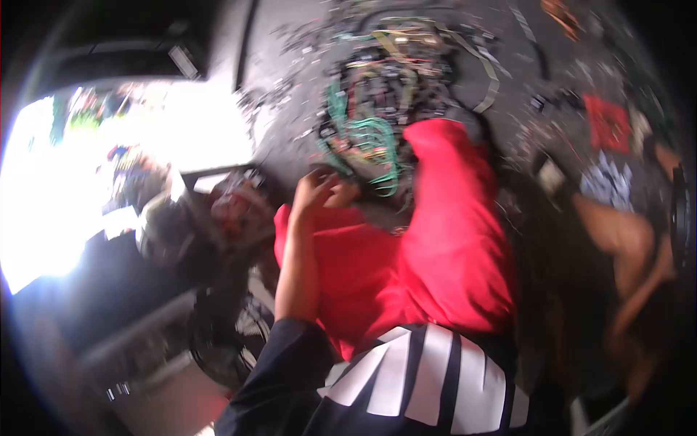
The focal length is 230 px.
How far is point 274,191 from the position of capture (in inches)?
43.24

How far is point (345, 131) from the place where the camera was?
32.59 inches

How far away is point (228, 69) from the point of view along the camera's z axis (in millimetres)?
1461

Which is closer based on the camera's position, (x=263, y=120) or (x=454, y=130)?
(x=454, y=130)

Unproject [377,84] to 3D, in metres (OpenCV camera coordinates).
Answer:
(0.114, -0.500, 0.722)

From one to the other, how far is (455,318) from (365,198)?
648 mm

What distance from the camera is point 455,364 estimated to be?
19.5cm

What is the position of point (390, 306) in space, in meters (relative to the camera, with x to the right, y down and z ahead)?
(0.077, 0.153, 0.369)

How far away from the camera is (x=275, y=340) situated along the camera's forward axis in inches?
11.28

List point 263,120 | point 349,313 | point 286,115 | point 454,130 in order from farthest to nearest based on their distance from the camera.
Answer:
point 263,120 > point 286,115 > point 349,313 > point 454,130

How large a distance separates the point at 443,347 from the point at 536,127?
757 millimetres

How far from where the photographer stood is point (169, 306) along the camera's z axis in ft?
2.610

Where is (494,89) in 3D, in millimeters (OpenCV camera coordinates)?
(503, -437, 543)

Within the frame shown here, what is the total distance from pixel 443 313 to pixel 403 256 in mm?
148

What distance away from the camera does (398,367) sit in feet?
0.673

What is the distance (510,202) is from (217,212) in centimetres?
106.4

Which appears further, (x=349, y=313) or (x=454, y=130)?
(x=349, y=313)

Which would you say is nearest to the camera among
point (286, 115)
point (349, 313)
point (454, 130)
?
point (454, 130)

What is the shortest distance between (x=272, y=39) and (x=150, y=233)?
1524 millimetres

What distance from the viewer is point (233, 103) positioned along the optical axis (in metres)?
1.614

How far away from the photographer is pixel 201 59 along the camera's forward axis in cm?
165.1

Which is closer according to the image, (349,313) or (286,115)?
(349,313)

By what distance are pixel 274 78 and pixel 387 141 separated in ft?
3.734
